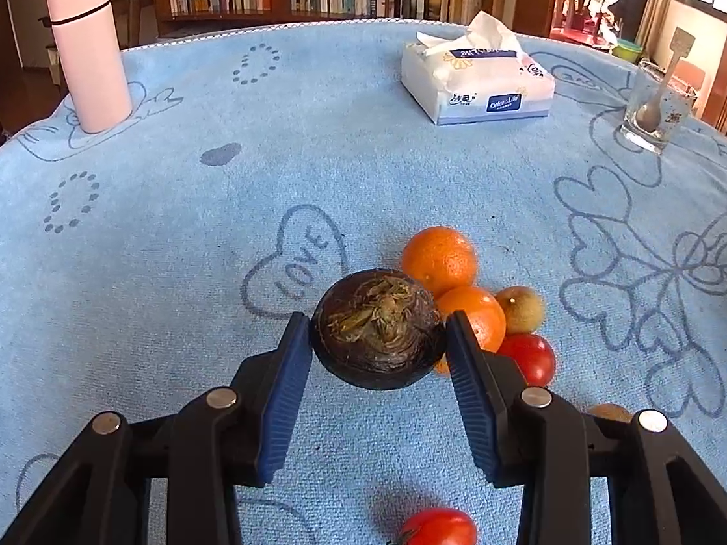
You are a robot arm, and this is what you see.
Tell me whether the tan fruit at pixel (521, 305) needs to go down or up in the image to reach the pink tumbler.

up

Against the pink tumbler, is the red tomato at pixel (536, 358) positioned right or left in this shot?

right

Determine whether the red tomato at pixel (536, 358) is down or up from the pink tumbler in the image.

down

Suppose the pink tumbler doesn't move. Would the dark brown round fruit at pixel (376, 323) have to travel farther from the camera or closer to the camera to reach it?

farther

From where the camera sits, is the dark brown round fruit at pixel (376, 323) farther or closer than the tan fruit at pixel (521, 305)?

closer

